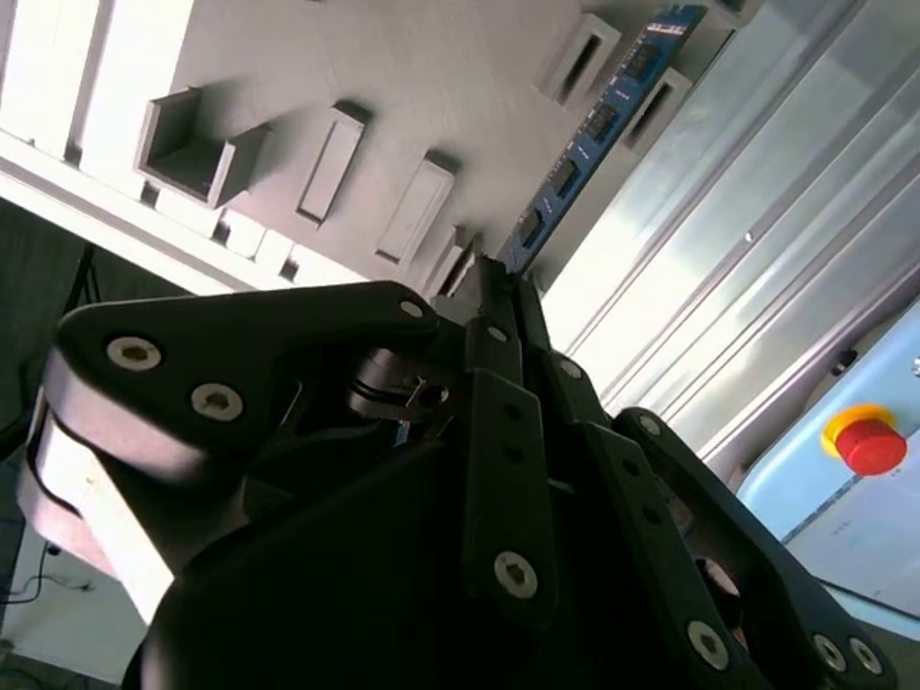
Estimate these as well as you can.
width across the red button at pixel x=873, y=449: 1.2 inches.
the red button at pixel x=873, y=449 distance from viewpoint: 11.2 inches.
